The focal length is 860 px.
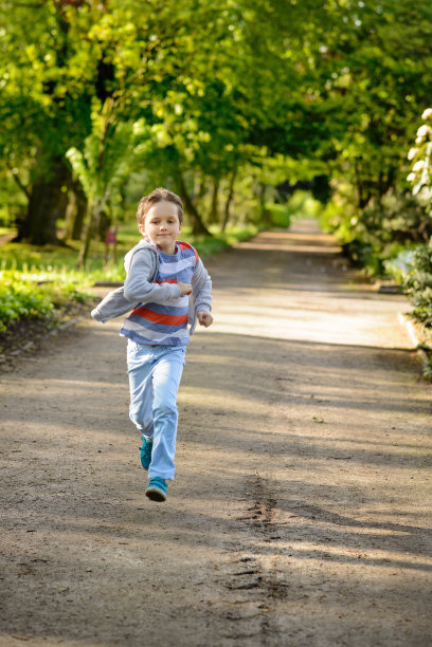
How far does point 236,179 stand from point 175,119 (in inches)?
1066

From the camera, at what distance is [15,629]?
10.7 feet

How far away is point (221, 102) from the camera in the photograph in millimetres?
27375

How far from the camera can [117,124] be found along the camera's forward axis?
18469mm

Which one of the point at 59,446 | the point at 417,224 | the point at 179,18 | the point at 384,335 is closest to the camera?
the point at 59,446

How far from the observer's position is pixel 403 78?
2830 cm

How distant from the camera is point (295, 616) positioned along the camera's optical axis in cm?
346

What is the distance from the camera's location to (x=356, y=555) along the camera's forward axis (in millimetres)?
4211

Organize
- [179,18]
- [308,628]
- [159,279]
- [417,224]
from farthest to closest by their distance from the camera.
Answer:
[417,224] → [179,18] → [159,279] → [308,628]

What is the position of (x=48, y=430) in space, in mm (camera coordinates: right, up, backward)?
(-1239, -793, -6359)

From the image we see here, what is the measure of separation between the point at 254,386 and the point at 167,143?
1900 centimetres

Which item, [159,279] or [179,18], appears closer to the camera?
[159,279]

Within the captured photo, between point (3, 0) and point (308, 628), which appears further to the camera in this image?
point (3, 0)

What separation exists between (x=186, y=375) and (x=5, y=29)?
21.0 metres

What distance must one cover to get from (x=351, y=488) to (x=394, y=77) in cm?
2546

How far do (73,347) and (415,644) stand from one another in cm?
752

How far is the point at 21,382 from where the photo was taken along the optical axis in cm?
812

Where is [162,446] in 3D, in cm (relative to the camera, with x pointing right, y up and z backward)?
(-28, -66, -459)

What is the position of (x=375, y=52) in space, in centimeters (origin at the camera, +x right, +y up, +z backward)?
(522, 890, -2823)

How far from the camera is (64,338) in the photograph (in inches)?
429

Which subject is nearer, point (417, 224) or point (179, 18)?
point (179, 18)

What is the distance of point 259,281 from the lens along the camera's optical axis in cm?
2027

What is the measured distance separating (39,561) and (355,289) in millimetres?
16102
